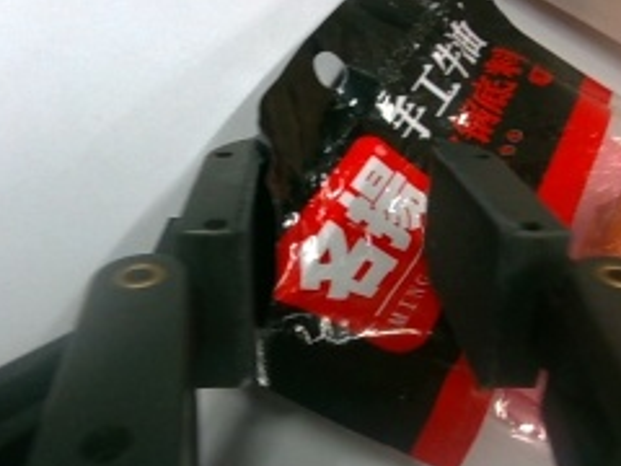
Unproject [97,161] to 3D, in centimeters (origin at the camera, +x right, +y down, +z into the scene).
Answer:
(-4.3, -1.4, 11.2)

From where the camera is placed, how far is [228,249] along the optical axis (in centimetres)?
7.2

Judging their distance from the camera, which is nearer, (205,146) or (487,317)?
(487,317)

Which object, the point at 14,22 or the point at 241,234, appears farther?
the point at 14,22

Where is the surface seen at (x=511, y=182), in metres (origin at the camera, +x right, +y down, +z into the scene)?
(0.030, -0.008, 0.085)

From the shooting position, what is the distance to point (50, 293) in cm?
9.9

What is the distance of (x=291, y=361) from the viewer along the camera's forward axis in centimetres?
9.5

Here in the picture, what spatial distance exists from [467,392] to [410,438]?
1.2 cm

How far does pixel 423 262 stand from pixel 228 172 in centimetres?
3.9

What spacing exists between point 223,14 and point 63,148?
0.053 m

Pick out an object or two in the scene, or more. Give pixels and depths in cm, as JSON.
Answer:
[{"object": "packet", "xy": [371, 255], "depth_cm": 10.0}]

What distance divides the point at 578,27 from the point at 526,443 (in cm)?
11.7

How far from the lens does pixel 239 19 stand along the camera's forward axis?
0.136 meters

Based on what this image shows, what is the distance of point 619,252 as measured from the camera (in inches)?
4.13

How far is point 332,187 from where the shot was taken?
0.105m

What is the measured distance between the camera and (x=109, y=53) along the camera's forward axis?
0.408 feet

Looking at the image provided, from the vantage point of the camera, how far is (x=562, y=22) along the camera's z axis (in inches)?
6.17

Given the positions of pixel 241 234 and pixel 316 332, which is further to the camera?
pixel 316 332
